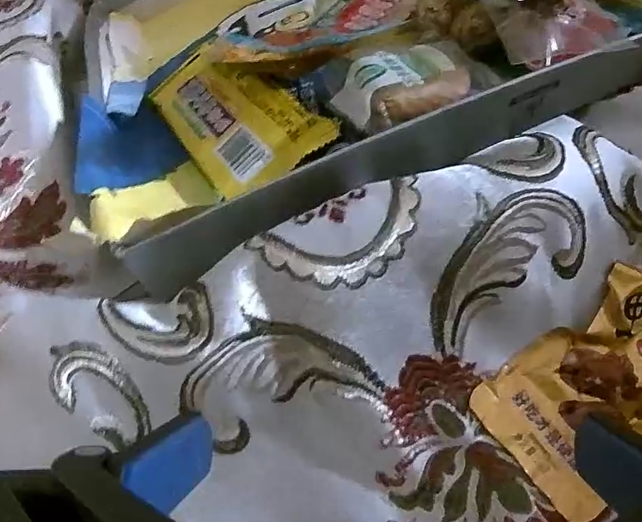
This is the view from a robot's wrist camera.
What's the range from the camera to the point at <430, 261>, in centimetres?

18.1 centimetres or so.

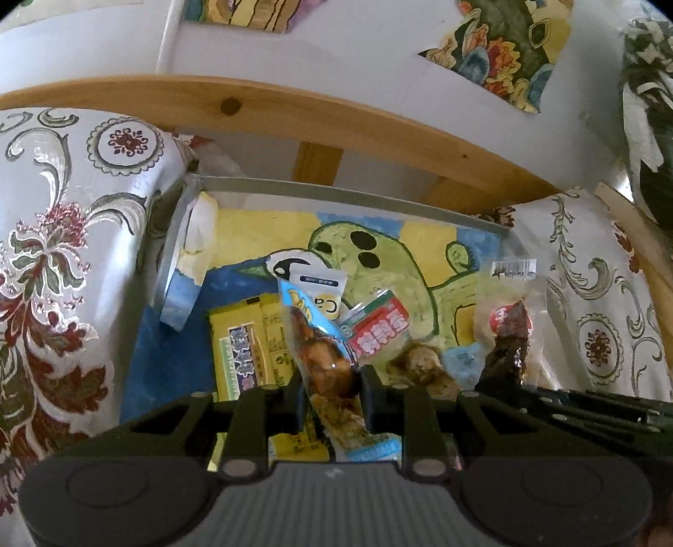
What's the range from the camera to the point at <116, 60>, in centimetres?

24.6 centimetres or so.

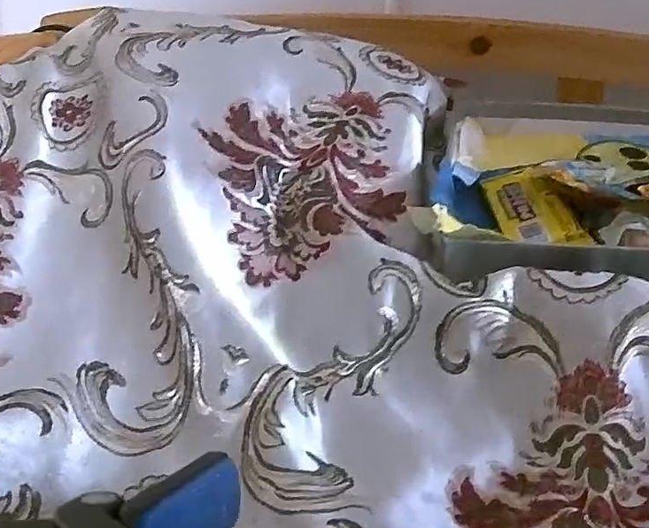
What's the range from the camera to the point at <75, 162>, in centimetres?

40.8 centimetres or so.

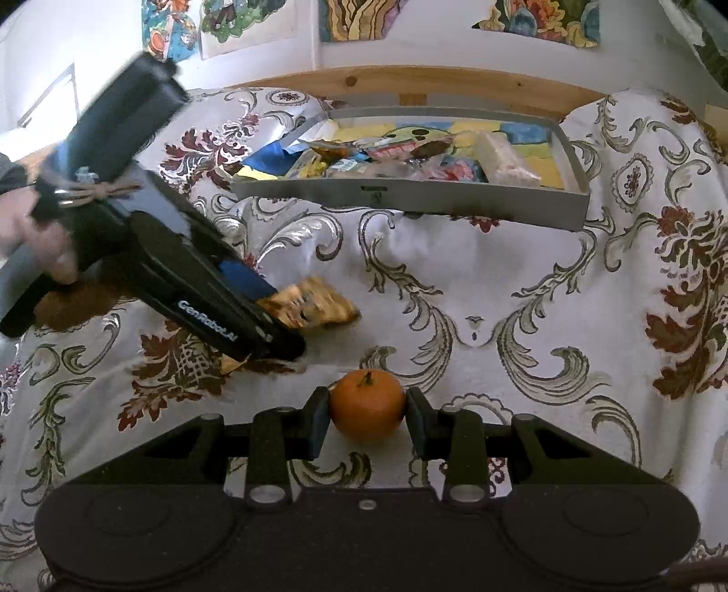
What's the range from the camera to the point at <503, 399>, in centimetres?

17.9 centimetres or so.

